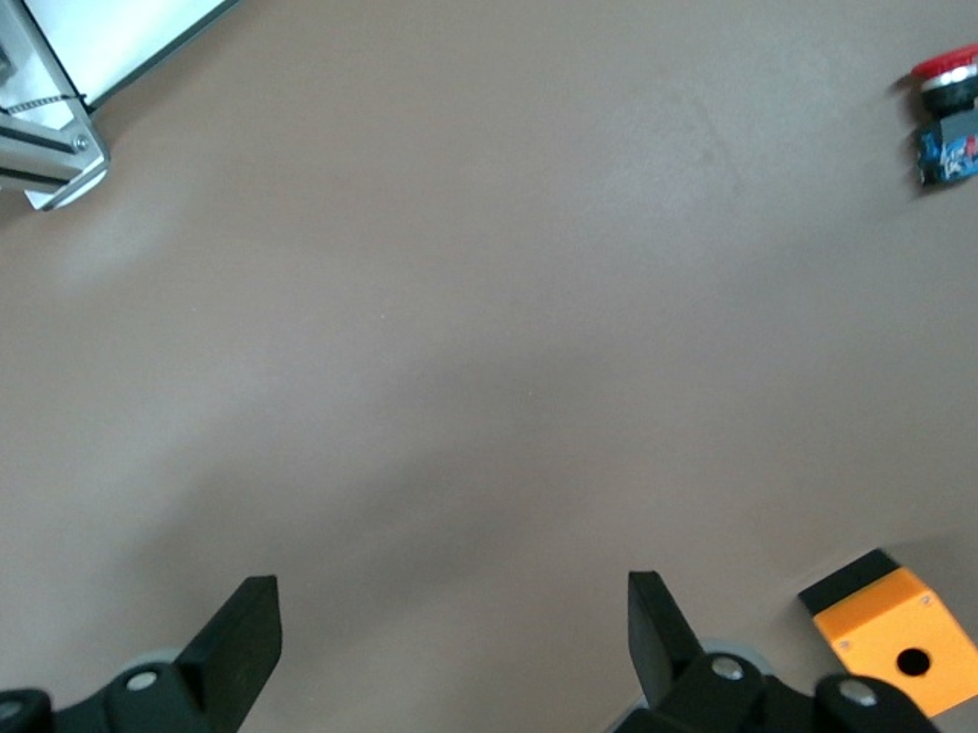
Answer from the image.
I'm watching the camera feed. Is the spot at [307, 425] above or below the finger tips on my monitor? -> The spot at [307, 425] appears above the finger tips in the frame.
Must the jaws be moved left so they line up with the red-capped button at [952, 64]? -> no
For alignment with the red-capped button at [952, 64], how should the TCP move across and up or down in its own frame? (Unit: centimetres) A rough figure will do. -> Go 30 cm right and 22 cm up.
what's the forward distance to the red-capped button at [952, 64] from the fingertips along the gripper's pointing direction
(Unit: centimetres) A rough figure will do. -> The red-capped button at [952, 64]: 23 cm.
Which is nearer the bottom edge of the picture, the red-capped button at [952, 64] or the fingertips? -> The fingertips are closer to the bottom edge than the red-capped button at [952, 64].
